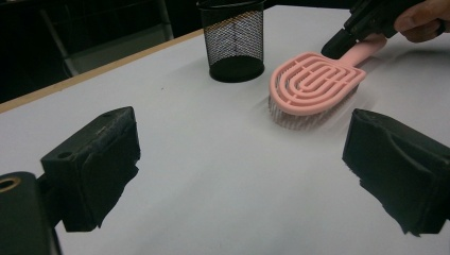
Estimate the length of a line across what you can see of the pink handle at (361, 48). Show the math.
Actual size ≈ 2.3 cm
Edges: (357, 42), (367, 56)
Size in pixels = √((367 − 357)² + (56 − 42)²) = 17 px
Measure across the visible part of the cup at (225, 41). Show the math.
Actual size ≈ 7.6 cm
Edges: (205, 41), (262, 41)
Size in pixels = 262 − 205 = 57 px
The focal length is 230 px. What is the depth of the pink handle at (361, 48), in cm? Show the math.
Distance = focal length × actual size / size in pixels = 230 × 2.3 / 17 = 31.1 cm
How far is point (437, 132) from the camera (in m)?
0.208
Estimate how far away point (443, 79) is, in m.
0.275
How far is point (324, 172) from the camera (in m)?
0.187
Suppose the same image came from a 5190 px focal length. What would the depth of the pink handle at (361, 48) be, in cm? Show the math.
Distance = focal length × actual size / size in pixels = 5190 × 2.3 / 17 = 702.2 cm
